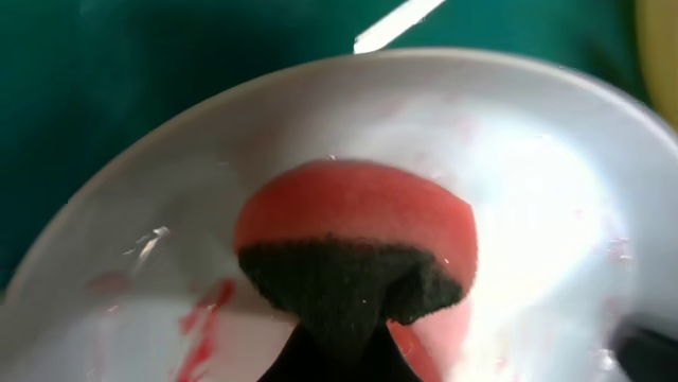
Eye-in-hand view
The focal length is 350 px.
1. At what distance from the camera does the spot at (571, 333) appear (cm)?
approx. 11.2 cm
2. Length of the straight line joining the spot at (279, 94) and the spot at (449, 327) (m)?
approx. 0.085 m
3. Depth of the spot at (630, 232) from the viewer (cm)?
approx. 9.7 cm
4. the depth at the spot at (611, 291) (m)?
approx. 0.106 m
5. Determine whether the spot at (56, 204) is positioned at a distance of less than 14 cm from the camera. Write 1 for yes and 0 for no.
1
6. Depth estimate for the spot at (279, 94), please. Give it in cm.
approx. 7.3 cm
